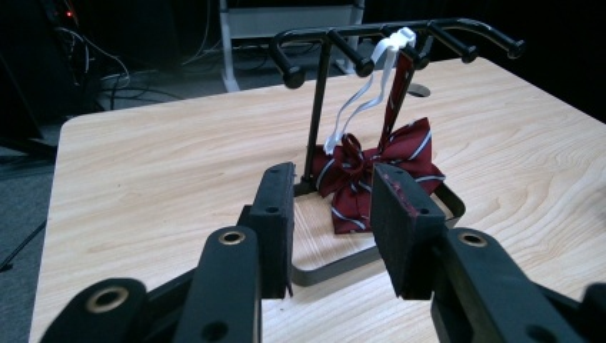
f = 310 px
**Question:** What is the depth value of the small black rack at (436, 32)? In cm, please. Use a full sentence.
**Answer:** Seen from the camera, the small black rack at (436, 32) lies at a depth of 23.9 cm.

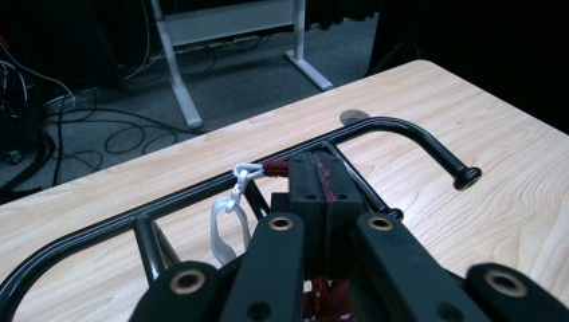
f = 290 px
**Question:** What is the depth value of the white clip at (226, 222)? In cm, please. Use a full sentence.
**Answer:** Seen from the camera, the white clip at (226, 222) lies at a depth of 32.8 cm.

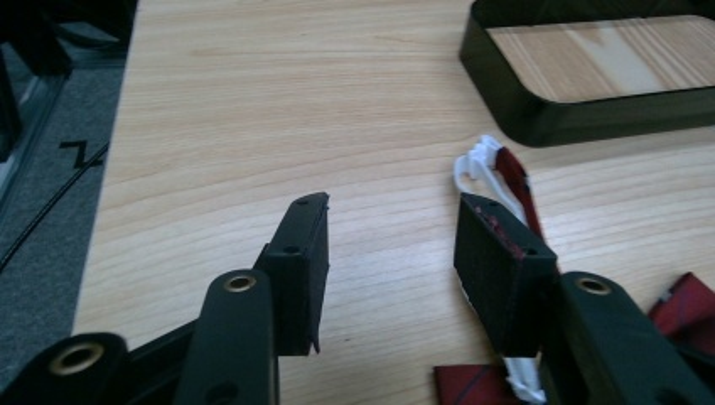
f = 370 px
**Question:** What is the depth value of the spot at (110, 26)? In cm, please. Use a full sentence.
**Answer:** Seen from the camera, the spot at (110, 26) lies at a depth of 106.0 cm.

